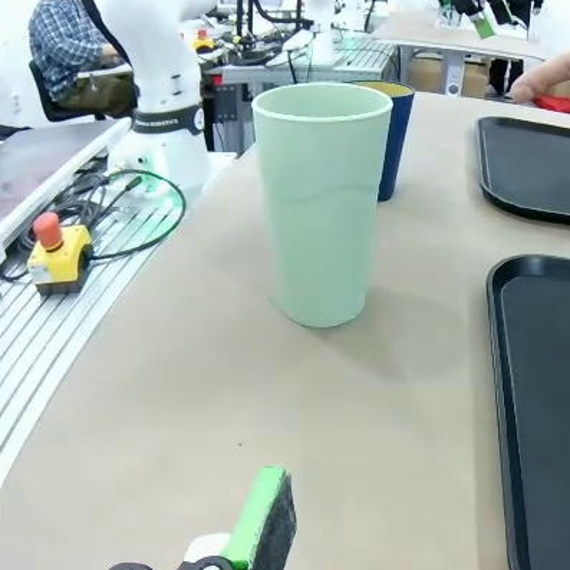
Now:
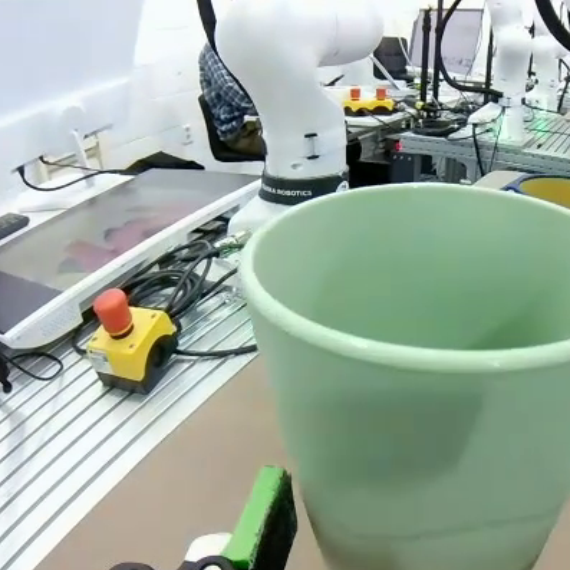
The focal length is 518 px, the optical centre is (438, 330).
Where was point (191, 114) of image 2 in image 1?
[20, 81]
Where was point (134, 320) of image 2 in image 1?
[63, 236]
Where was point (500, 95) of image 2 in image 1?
[311, 23]
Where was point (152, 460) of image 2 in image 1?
[142, 277]
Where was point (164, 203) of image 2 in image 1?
[42, 155]
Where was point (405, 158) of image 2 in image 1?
[228, 89]
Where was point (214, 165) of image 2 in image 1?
[43, 127]
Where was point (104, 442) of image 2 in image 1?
[58, 330]
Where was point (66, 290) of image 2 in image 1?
out of view
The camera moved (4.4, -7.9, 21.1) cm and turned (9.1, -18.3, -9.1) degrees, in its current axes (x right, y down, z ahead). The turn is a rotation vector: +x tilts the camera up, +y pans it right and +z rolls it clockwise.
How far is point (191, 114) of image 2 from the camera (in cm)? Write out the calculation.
Same point in image 1: (20, 81)
Lens distortion: too large to triangulate
Estimated depth ≈ 268.1 cm
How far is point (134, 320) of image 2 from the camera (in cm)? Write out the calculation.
Same point in image 1: (63, 236)
Lens distortion: too large to triangulate
Estimated depth ≈ 49.8 cm
